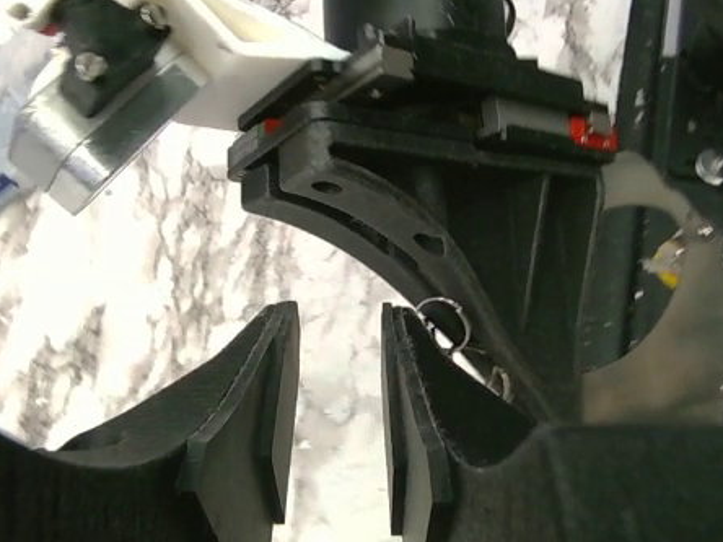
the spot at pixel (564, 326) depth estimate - 20.1cm
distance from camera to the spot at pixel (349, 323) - 48.7cm
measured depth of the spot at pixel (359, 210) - 16.8cm
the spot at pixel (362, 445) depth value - 45.6cm
